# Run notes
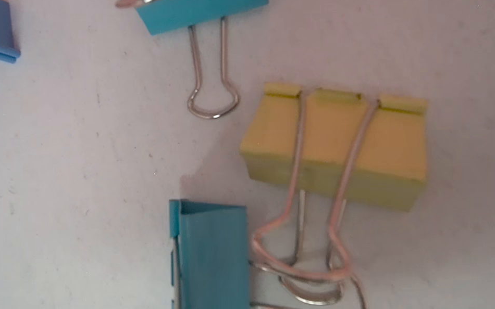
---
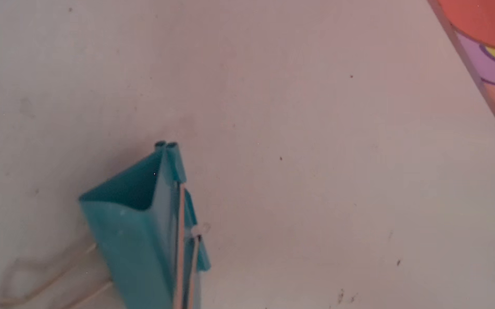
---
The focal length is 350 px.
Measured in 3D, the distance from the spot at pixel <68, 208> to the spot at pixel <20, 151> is 0.020 m.
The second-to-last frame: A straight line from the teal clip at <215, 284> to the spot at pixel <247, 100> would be 0.064 m long.
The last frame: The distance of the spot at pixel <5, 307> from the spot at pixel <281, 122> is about 0.117 m.
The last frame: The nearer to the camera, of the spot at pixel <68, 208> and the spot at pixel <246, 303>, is the spot at pixel <68, 208>.
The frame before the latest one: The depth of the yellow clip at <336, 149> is 0.113 m.
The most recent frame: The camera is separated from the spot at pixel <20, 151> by 0.086 m.
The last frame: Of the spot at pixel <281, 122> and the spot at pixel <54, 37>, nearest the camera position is the spot at pixel <54, 37>.
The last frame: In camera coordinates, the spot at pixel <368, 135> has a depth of 0.204 m.
